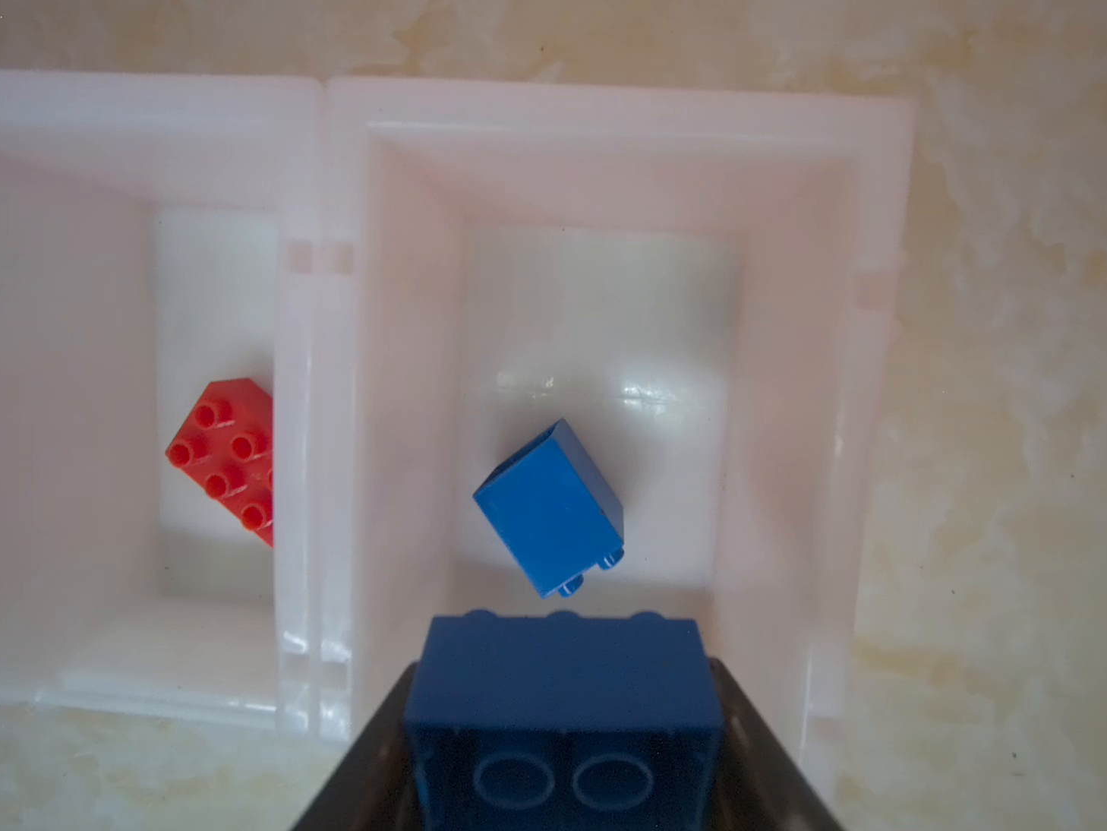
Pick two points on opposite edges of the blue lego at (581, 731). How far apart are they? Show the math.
Actual size ~ 4.3 cm
Edge pixels: (404, 729), (720, 734)
Apparent size = sqrt((720 - 404)**2 + (734 - 729)**2) = 316 px
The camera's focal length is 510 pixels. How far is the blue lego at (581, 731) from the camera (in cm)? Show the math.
Distance = focal length * actual size / apparent size = 510 * 4.3 / 316 = 6.9 cm
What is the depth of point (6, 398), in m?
0.149
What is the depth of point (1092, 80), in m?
0.165
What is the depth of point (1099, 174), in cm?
16.7
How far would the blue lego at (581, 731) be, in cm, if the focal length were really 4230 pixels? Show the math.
Distance = focal length * actual size / apparent size = 4230 * 4.3 / 316 = 57.6 cm
